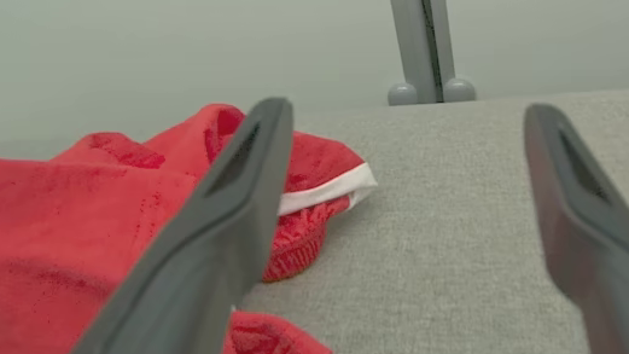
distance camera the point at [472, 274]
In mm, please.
266 mm
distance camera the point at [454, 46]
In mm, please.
674 mm
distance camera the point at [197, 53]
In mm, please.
782 mm
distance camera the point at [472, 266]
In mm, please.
270 mm
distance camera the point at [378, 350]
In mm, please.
247 mm
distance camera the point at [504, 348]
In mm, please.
232 mm
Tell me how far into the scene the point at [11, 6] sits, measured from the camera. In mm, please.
823 mm
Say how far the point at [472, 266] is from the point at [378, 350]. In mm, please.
58 mm
